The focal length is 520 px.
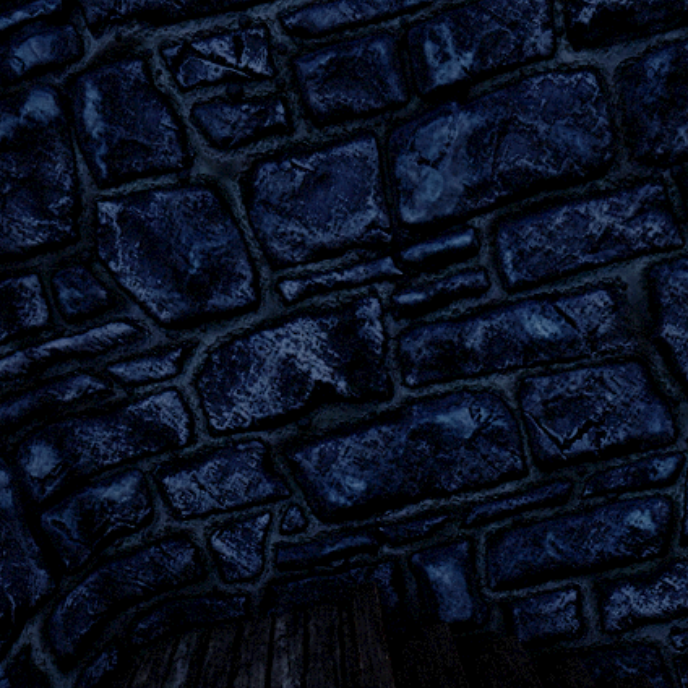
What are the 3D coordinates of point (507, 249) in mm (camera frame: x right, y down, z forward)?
(855, -513, 2852)

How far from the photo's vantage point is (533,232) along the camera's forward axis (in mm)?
2843

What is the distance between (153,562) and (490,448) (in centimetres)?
210

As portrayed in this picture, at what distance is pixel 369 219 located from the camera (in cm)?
277

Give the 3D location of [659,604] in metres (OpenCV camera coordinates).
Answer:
(1.83, 1.52, 3.32)

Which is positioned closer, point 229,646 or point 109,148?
point 109,148

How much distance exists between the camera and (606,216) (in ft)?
9.35

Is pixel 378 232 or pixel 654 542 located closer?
pixel 378 232

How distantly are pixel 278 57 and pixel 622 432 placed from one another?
276 centimetres

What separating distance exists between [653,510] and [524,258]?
1.64 meters

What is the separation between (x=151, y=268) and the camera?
108 inches

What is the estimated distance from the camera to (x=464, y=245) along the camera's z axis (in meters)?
2.83

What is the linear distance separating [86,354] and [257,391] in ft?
3.23

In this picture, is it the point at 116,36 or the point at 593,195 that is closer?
the point at 116,36

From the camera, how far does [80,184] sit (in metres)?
2.64

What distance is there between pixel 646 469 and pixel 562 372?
0.76 meters

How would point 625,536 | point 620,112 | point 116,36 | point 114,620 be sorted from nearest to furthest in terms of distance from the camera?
point 116,36 → point 620,112 → point 114,620 → point 625,536

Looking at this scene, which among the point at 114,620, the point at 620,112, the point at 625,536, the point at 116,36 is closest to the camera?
the point at 116,36

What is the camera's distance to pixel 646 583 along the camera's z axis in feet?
10.8

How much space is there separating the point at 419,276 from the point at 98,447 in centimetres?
205

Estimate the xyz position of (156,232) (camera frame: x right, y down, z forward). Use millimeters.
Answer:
(-1027, -607, 2716)

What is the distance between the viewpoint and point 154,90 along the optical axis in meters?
2.57

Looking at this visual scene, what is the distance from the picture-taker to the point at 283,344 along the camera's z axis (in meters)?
2.88
